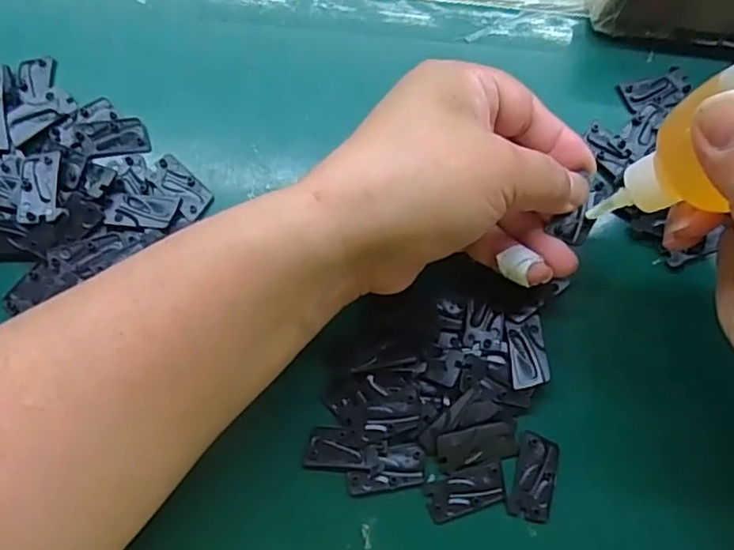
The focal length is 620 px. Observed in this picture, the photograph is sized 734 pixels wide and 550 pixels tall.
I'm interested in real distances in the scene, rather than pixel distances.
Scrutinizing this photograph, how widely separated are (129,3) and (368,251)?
8.04 inches

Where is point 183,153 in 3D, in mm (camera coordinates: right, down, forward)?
(-89, -59, 299)

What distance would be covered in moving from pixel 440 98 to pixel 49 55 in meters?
0.209

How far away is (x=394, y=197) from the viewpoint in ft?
0.685

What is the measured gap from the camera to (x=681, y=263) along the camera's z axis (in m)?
0.283

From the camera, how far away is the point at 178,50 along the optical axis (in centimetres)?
31.1

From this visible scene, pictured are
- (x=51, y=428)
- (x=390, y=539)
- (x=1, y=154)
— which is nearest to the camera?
(x=51, y=428)

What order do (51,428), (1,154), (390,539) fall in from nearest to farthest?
(51,428) → (390,539) → (1,154)

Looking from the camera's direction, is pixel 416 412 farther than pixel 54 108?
No

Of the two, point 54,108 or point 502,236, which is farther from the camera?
point 54,108

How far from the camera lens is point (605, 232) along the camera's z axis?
292 mm

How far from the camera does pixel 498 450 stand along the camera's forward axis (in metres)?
0.265

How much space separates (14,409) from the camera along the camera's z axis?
0.195 m

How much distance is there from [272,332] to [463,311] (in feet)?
0.319

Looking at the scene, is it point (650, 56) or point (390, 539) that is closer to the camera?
point (390, 539)

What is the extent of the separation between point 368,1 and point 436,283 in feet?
0.495

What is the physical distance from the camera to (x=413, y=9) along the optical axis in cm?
31.5

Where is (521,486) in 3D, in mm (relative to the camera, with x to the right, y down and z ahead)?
(66, 90, 264)

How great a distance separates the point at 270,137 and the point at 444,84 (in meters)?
0.106

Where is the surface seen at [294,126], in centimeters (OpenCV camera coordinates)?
(-3.5, -7.3, 30.3)

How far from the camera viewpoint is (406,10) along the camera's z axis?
1.032 ft

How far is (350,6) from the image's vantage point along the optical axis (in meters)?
0.316

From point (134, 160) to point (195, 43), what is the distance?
0.225 feet
